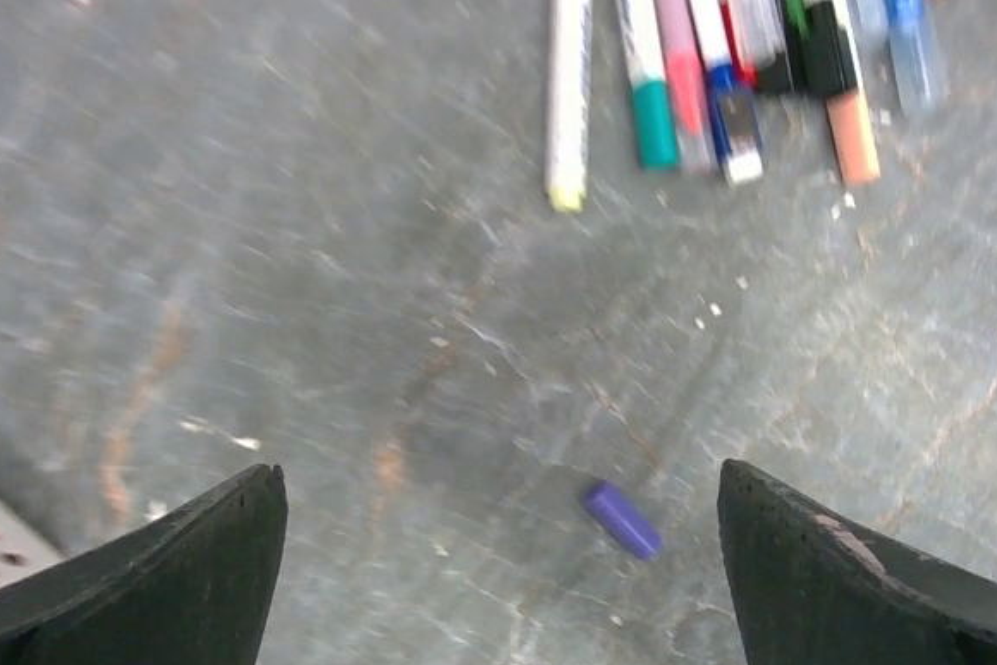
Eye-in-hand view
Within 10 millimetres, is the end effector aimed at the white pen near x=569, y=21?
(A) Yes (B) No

(B)

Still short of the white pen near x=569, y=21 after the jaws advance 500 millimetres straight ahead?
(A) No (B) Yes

(A)

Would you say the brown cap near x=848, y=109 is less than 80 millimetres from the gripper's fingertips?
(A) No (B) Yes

(A)

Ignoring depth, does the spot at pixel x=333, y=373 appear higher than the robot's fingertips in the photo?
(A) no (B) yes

(B)

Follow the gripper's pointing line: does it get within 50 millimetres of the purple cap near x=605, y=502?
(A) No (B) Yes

(A)

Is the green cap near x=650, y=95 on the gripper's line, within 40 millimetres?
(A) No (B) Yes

(A)

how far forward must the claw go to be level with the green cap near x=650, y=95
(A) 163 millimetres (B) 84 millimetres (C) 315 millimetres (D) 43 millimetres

(A)

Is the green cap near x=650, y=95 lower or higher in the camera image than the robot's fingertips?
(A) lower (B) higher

(B)

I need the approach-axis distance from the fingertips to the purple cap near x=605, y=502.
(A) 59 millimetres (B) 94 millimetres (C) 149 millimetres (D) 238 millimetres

(A)

